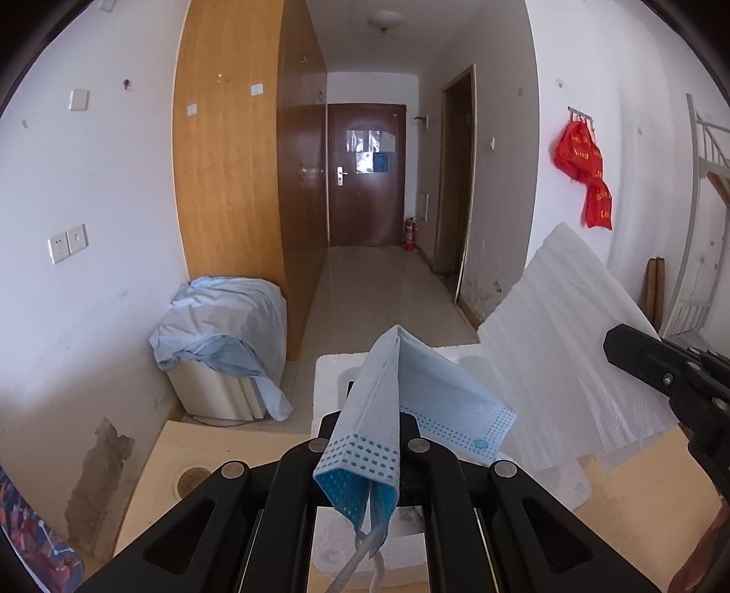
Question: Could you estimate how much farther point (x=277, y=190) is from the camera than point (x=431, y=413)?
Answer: 1.045 m

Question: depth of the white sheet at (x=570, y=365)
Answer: 0.111 m

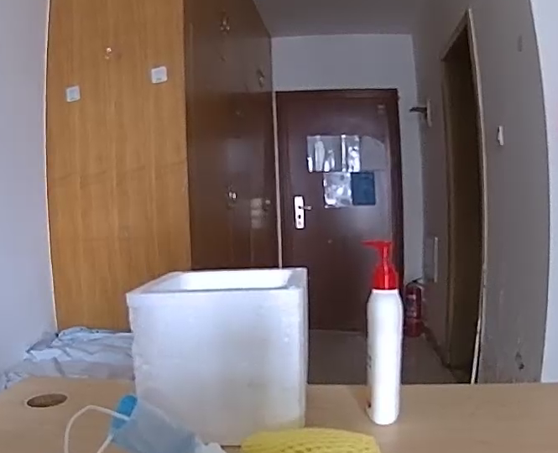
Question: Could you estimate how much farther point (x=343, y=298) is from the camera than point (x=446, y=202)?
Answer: 1.008 m

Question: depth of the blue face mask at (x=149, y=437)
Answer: 0.374 m

